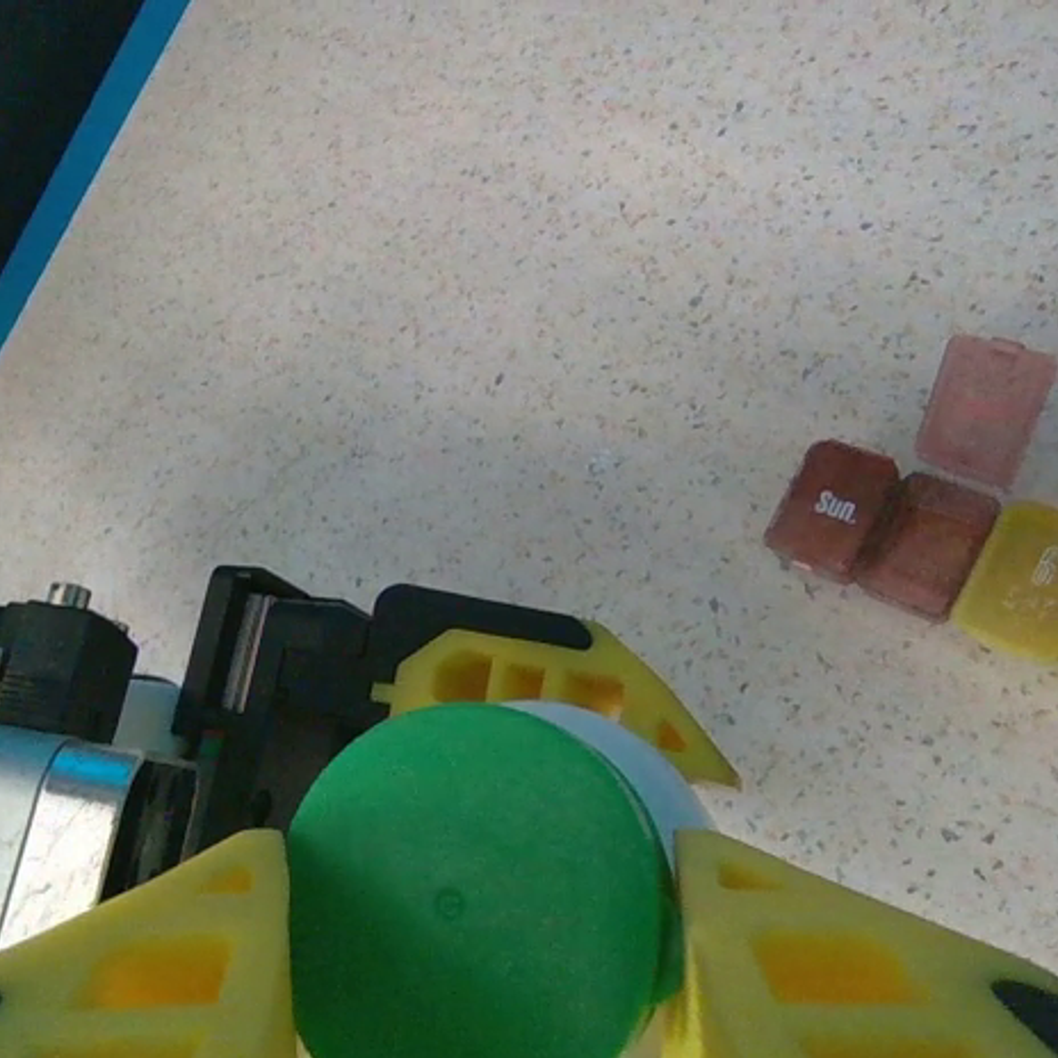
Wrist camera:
Q1. Any idea how wide the small dark red square box is?
A: 6 mm
B: 29 mm
C: 13 mm
D: 3 mm
A1. B: 29 mm

Q2. How far is it from the small dark red square box near x=863, y=532 over to the round green cap near x=475, y=915?
A: 124 mm
B: 406 mm
C: 224 mm
D: 68 mm
A2. C: 224 mm

Q3. Which one is more distant from the lens: the small dark red square box or the round green cap?
A: the small dark red square box
B: the round green cap
A3. A: the small dark red square box

